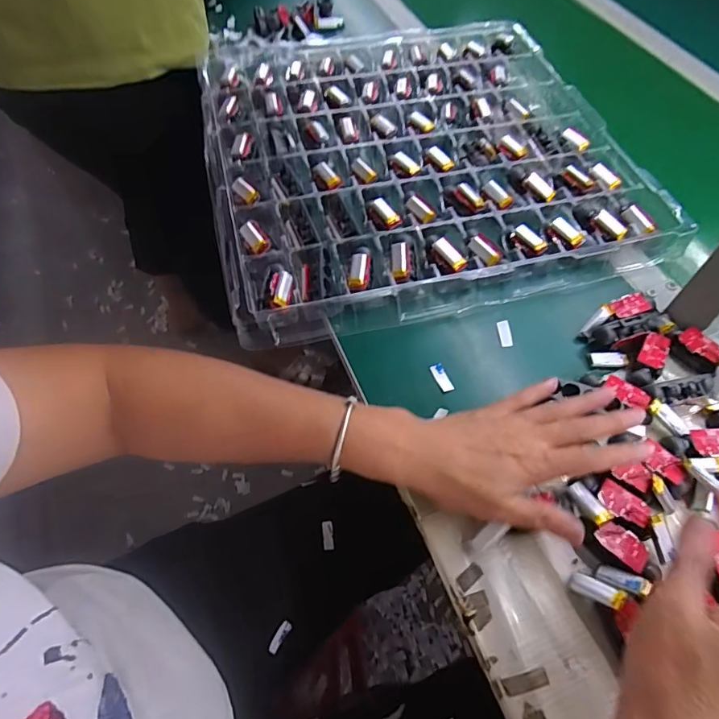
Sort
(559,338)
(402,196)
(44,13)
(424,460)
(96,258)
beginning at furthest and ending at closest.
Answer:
(96,258) → (44,13) → (402,196) → (559,338) → (424,460)

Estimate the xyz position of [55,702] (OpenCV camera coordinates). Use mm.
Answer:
(-146, 166, 241)

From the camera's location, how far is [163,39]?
0.618m

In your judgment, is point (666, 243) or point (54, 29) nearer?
point (666, 243)

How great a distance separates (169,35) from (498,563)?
708mm

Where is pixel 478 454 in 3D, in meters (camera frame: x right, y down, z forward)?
(0.082, 0.065, 0.325)

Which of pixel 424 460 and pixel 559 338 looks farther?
pixel 559 338

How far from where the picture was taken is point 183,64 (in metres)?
0.643

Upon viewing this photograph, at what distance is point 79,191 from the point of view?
157.2 centimetres

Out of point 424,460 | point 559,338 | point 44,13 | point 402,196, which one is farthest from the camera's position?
point 44,13

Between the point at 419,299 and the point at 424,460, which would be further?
the point at 419,299

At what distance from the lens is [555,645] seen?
0.311 m

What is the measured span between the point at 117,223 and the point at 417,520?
151.5 centimetres

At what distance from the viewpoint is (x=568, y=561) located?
1.112 ft

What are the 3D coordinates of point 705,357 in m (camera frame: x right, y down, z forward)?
(0.301, -0.002, 0.402)

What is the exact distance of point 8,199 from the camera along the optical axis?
1.597m

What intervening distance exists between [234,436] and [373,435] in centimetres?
9.2

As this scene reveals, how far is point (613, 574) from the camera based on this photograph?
324 mm

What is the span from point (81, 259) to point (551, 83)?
4.516ft

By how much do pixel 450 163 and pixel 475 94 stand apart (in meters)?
0.149

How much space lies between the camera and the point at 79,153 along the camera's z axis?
74.6 cm

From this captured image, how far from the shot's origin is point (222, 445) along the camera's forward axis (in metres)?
0.327

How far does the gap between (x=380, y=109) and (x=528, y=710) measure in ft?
1.985
